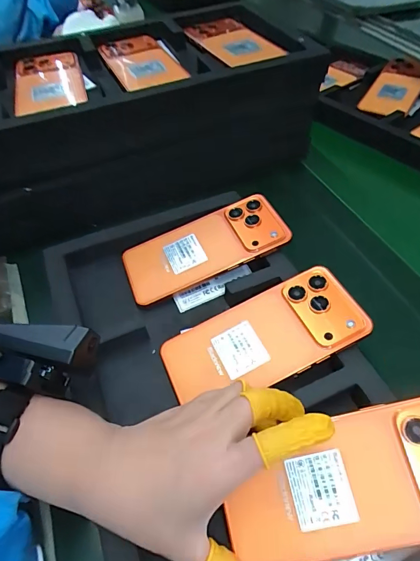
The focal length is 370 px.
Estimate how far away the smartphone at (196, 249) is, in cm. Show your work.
Edges: (129, 281), (279, 215)
True size across the line of sight ≈ 16.7 cm
Apparent size = √((279 − 129)² + (281 − 215)²) = 164 px
Distance from the camera = focal length × true size ÷ apparent size = 370 × 16.7 ÷ 164 = 37.7 cm
